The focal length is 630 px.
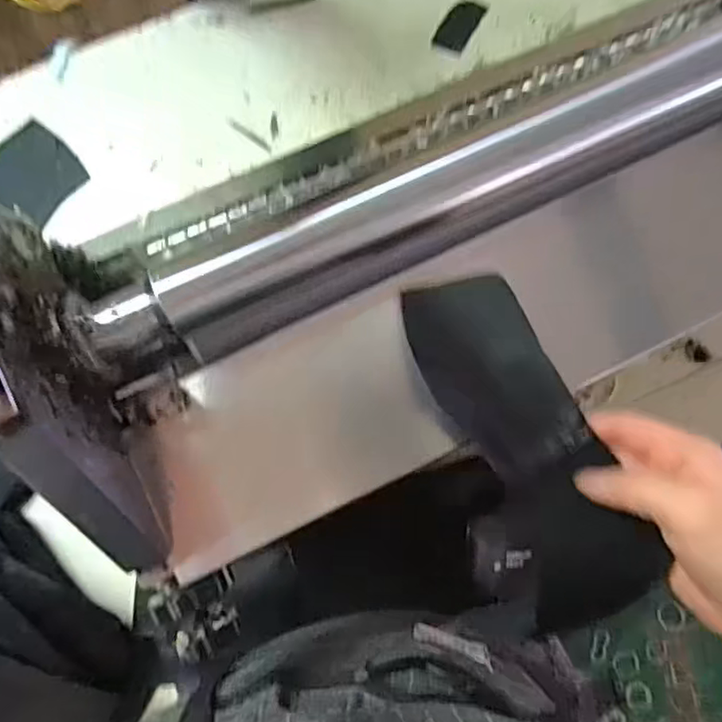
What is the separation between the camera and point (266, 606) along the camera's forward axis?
478 mm

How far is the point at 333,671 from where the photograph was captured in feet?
1.29

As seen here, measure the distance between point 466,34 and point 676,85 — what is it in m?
0.28

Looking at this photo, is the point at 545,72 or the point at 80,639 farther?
the point at 80,639

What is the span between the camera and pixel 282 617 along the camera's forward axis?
1.574 feet

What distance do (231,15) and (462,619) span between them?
540 millimetres

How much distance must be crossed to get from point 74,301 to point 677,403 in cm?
47.9

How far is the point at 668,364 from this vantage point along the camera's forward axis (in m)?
0.54

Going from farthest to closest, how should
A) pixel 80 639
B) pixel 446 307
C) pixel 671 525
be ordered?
pixel 80 639, pixel 446 307, pixel 671 525

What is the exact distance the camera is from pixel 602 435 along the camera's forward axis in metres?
0.32

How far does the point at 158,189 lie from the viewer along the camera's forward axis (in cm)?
53.9

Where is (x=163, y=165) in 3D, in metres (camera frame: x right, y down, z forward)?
(-0.168, -0.166, 0.541)

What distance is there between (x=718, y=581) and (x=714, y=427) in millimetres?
316

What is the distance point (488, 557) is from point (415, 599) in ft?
0.21

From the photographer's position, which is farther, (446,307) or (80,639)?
(80,639)

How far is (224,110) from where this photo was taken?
541mm

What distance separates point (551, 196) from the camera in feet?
1.14

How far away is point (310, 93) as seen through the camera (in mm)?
550

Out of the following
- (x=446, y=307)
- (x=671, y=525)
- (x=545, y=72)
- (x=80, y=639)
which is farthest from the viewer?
(x=80, y=639)

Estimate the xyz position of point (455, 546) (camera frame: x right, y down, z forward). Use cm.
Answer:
(7.5, 14.6, 49.3)

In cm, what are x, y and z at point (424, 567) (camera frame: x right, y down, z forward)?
(5.0, 16.1, 49.2)

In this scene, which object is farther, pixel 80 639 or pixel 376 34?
pixel 376 34
